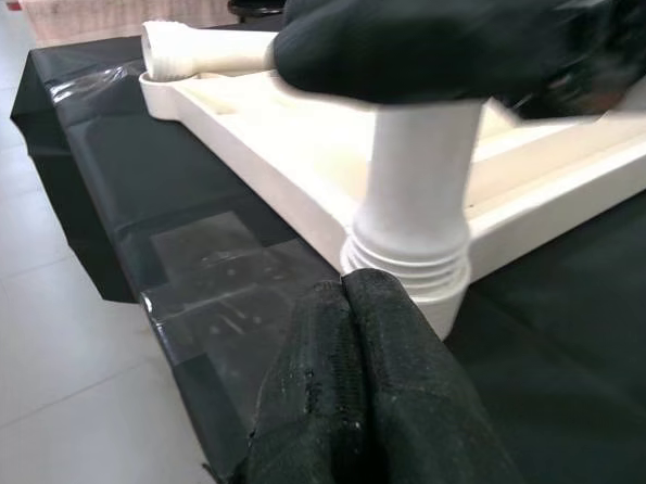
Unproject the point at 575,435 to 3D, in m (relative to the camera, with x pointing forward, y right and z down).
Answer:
(0.180, 0.105, 0.080)

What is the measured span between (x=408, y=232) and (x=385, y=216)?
1.0 centimetres

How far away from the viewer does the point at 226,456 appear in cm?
17.5

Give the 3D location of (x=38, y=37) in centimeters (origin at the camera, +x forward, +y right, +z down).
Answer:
(98.4, -64.5, -46.5)

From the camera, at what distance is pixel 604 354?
0.701 ft

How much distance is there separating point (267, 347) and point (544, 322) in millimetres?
143

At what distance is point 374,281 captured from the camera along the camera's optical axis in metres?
0.088

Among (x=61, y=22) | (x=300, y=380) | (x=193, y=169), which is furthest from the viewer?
(x=61, y=22)

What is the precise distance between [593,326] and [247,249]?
19.9cm

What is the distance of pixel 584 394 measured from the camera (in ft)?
0.641

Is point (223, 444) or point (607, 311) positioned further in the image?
point (607, 311)

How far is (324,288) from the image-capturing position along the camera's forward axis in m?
0.090

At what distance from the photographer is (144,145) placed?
36.9 cm

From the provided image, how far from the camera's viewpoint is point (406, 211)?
16.2cm

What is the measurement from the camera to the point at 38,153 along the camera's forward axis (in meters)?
0.699

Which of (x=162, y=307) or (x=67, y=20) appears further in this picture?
(x=67, y=20)

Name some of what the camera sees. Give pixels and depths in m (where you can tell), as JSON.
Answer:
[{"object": "upright white table leg", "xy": [417, 192], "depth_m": 0.157}, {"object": "upturned white tabletop", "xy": [281, 150]}, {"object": "black table covering", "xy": [108, 173], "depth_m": 0.332}]

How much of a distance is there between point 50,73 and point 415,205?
0.525 m
